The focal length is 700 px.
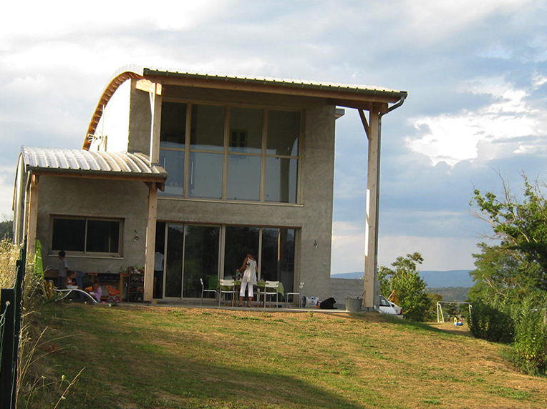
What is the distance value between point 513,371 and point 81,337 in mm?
8776

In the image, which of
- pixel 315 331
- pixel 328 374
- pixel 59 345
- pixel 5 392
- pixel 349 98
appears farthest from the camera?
pixel 349 98

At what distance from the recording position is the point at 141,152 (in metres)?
20.2

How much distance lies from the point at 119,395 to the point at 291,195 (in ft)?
45.3

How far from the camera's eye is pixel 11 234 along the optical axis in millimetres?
26539

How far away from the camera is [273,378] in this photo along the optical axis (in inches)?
400

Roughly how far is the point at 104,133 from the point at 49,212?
22.7 feet

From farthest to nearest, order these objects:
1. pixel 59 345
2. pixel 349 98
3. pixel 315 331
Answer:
pixel 349 98
pixel 315 331
pixel 59 345

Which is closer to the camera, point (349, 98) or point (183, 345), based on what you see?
point (183, 345)

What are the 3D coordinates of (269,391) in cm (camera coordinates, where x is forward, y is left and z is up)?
(915, 5, -249)

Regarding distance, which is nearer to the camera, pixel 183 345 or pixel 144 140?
pixel 183 345

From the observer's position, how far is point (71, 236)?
19.0 metres

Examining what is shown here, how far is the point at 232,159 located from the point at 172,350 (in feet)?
33.8

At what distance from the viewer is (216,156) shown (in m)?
20.5

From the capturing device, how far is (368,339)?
15.1 meters

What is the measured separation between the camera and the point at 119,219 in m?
19.3

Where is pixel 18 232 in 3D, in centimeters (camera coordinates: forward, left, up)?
(2227, 833, -91)

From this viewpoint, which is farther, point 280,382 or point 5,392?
point 280,382

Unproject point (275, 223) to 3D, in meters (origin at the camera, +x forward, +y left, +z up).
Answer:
(20.46, -0.04, -0.56)

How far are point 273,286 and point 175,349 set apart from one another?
8020 mm

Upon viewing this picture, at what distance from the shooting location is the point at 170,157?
66.4 ft

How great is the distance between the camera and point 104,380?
25.9ft

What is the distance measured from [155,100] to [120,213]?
11.4 ft
